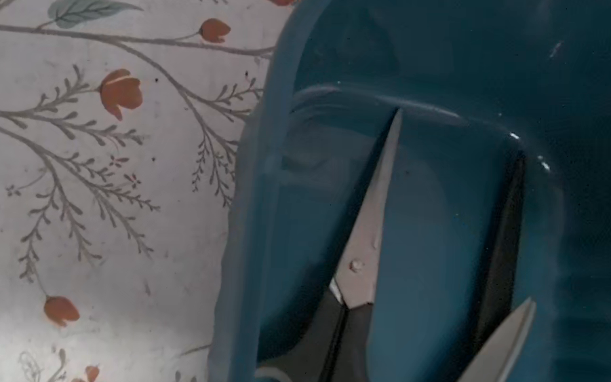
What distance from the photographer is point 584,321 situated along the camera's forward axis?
0.207m

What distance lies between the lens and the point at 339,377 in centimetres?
15.9

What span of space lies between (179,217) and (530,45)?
130 millimetres

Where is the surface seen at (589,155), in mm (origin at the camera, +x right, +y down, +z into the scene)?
(105, -10, 212)

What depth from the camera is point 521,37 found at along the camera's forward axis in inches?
7.06

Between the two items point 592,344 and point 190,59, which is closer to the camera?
point 190,59

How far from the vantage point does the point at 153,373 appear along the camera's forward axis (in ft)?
0.472

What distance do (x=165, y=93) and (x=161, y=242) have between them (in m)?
0.050

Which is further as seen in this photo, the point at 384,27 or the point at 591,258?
the point at 591,258

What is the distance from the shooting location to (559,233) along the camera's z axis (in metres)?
0.218

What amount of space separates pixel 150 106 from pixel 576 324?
185 millimetres

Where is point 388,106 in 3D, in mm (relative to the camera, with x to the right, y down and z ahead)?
(29, -30, 199)

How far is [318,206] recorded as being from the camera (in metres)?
0.183

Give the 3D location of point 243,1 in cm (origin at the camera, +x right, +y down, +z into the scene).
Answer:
(-2.5, -6.5, 18.0)

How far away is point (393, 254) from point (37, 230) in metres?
0.133

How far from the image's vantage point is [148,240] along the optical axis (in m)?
0.150

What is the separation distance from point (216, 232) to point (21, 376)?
0.081m

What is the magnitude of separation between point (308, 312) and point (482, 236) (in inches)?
3.05

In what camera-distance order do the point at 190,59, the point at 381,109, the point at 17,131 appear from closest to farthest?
the point at 17,131
the point at 190,59
the point at 381,109

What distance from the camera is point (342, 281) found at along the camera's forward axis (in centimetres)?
17.2

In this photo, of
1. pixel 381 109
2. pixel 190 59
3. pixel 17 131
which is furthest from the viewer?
pixel 381 109

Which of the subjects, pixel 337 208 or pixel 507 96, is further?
pixel 507 96

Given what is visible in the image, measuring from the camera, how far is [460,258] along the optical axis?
19.8 centimetres
